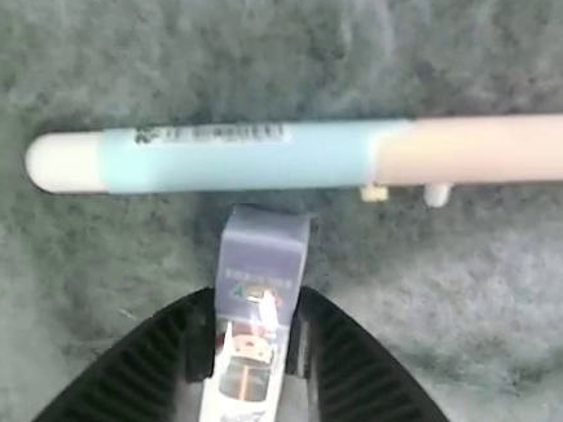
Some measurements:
the eraser at (249, 350) camera range (centimeters):
12.3
distance from camera to the grey worktop at (58, 7) (centimeters):
10.6
camera-to-spot at (370, 176) distance (centimeters):
10.9
nearest pick (the spot at (13, 321), the spot at (537, 167)):
spot at (537, 167)
measured depth of the pen at (381, 153) (centimeters):
10.6
3D dist the grey worktop at (58, 7) to the spot at (359, 144) (centimeters):
6.0
the spot at (284, 130) distance from lens (centimeters):
11.0
the spot at (359, 144) depth value (centimeters):
10.7
